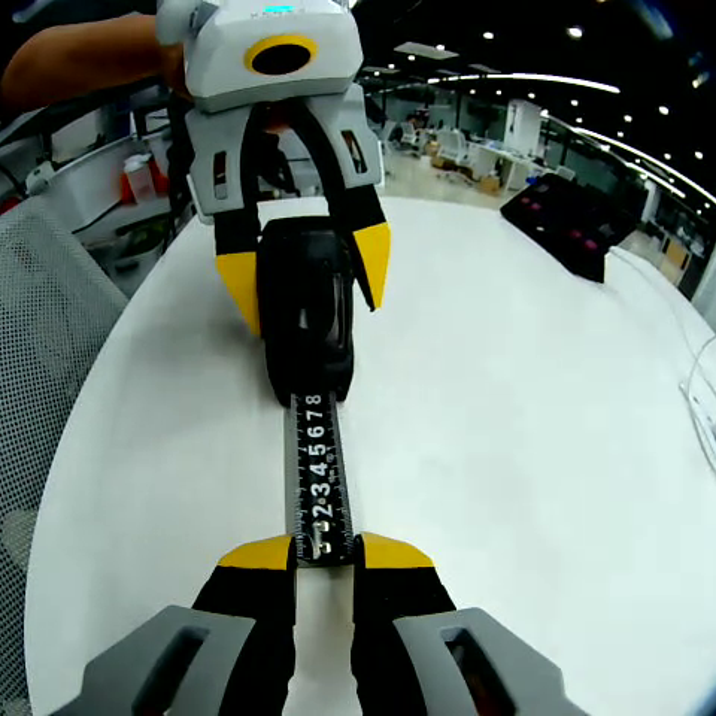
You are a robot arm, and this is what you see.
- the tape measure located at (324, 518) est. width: 2.2 cm.
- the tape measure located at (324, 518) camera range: 11.8 cm.
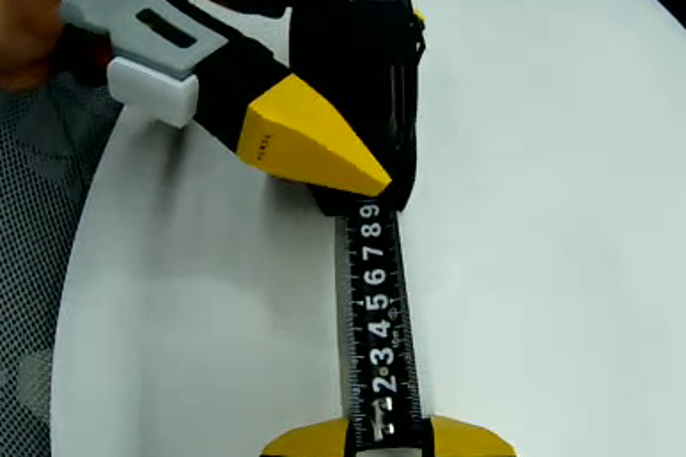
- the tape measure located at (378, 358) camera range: 11.2 cm.
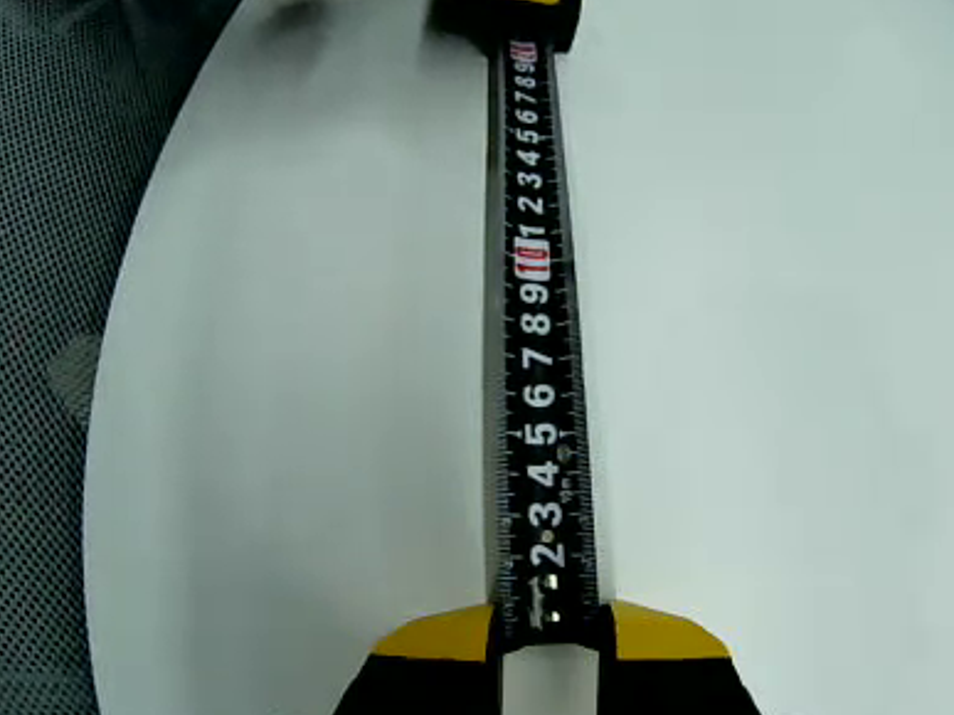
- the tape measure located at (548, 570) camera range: 10.8 cm.
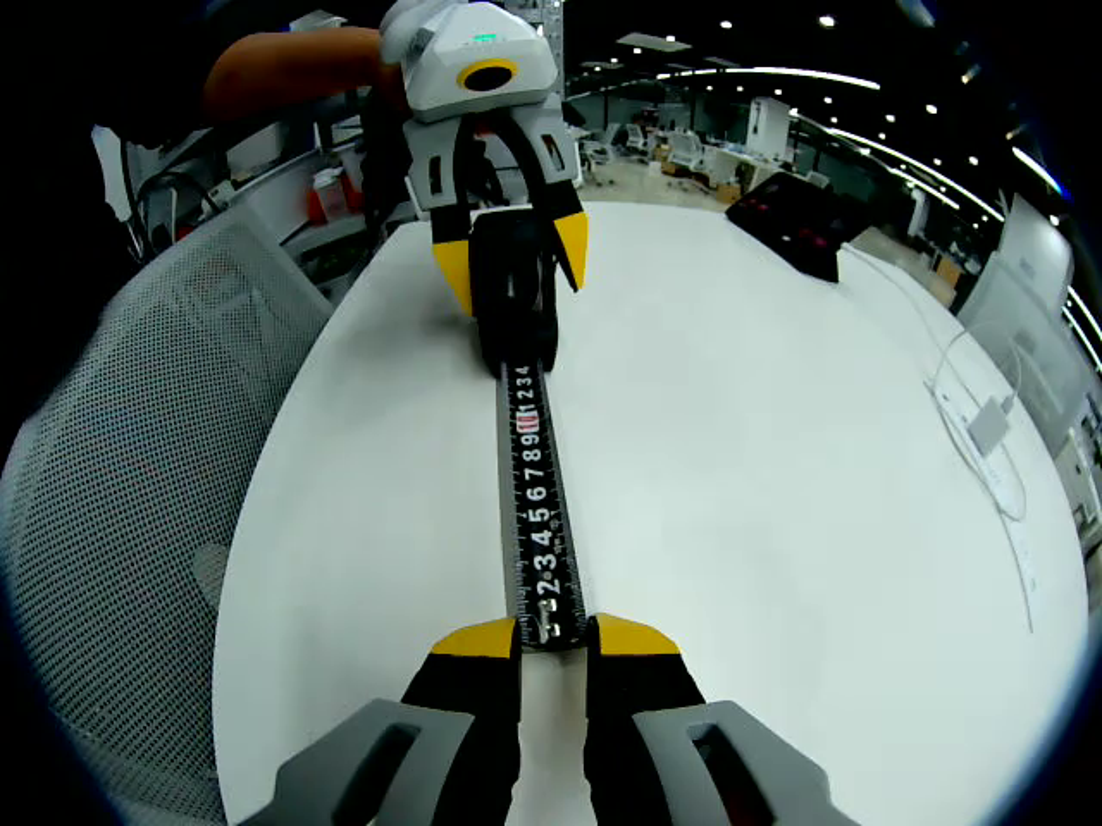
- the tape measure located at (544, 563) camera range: 12.8 cm.
